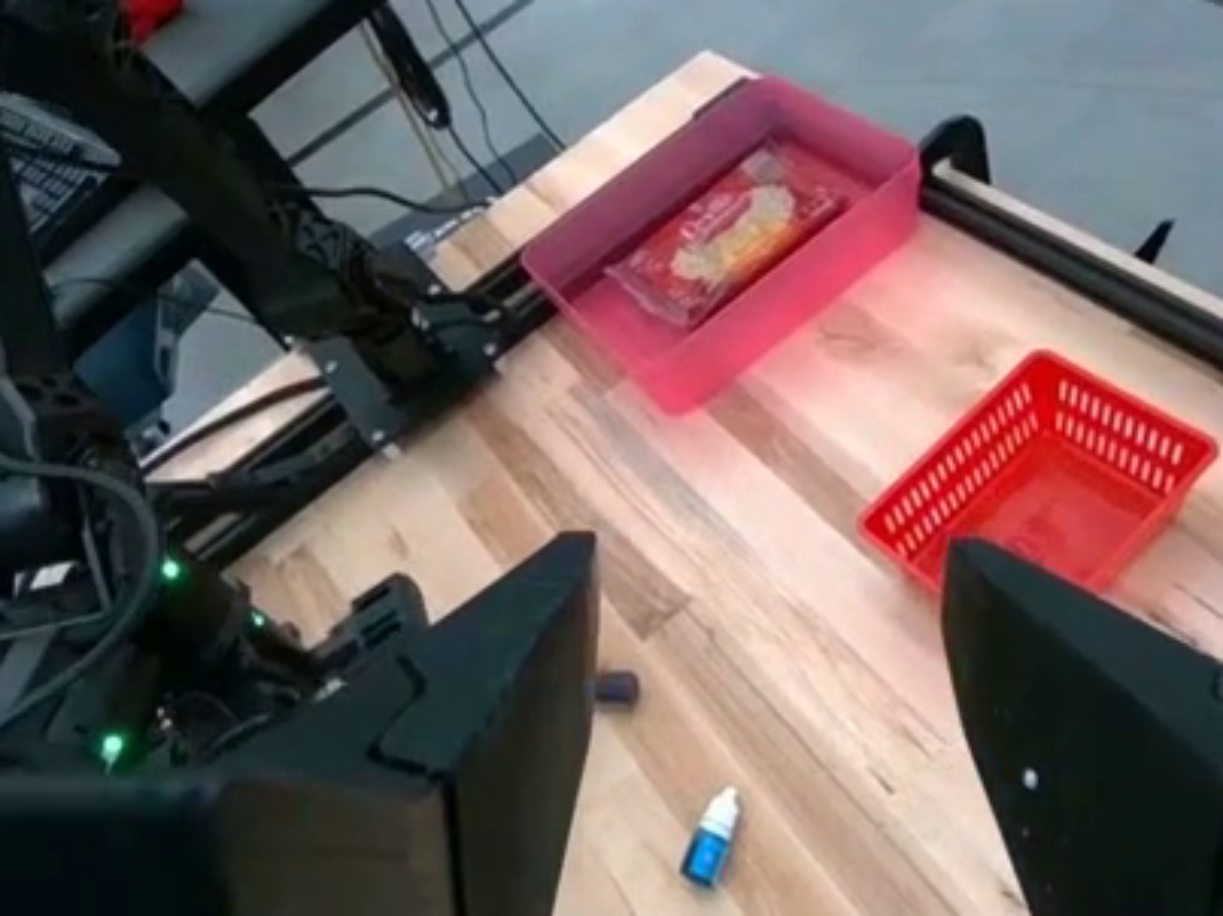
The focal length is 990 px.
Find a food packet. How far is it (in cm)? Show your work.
Location: (763, 207)
Endpoints: (644, 304), (812, 169)
Apparent size = √((812 − 644)² + (304 − 169)²) = 216 px
True size ≈ 17.7 cm
Depth = focal length × true size / apparent size = 990 × 17.7 / 216 = 81.1 cm
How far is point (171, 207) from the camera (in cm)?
100.6
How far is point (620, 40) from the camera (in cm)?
284.6
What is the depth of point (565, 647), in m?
0.09
